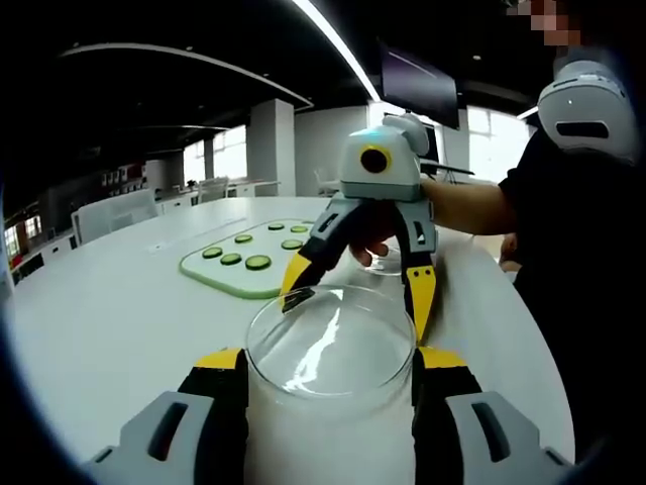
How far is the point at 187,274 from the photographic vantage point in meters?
0.23

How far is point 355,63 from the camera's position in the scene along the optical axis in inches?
85.62

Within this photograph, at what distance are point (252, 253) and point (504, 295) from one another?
32.4cm

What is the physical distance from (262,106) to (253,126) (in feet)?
1.67

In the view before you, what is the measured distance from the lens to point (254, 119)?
12.912ft

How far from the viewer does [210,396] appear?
0.188 feet

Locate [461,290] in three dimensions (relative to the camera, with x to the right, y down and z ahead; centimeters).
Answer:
(14.0, 4.7, 19.2)

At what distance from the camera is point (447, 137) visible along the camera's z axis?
142.60 inches

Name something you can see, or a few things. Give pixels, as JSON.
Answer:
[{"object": "clear round dish", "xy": [331, 344]}]

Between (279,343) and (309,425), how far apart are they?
2.37 inches

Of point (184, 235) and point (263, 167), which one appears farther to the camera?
point (263, 167)

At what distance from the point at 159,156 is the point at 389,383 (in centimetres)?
737.9

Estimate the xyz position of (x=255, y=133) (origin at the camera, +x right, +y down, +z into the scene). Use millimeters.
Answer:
(-1637, -2477, 4042)

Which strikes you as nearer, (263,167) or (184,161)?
(263,167)

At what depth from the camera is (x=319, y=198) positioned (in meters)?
0.88

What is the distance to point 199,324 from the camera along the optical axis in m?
0.15

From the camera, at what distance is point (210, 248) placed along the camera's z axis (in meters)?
0.30

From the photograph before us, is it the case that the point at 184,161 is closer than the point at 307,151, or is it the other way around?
the point at 307,151
